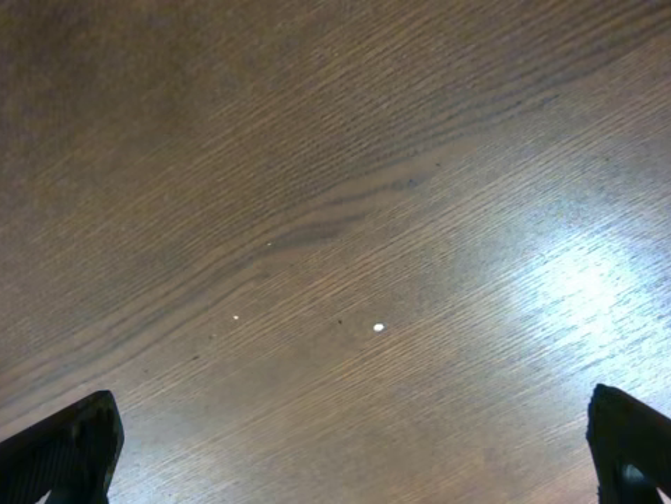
1. the depth at the spot at pixel (45, 245) in inches? Format: JSON
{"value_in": 9.3}
2. Depth reading at the spot at pixel (28, 174) in inches? Format: JSON
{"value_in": 8.9}
3. the spot at pixel (283, 171) further than 7 inches from cam
Format: JSON
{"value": true}
4. how far is the spot at pixel (32, 122) from the spot at pixel (283, 171) in real life
Answer in inches. Format: JSON
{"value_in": 4.8}
5. How much is the distance from the spot at pixel (141, 93) to the spot at pixel (28, 174) in inches? Format: JSON
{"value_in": 2.8}
6. At what distance from the camera does the spot at pixel (141, 93) appear in inches? Format: JSON
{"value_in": 8.5}
7. distance from camera to the spot at pixel (505, 46) in inches? Format: JSON
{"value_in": 8.5}
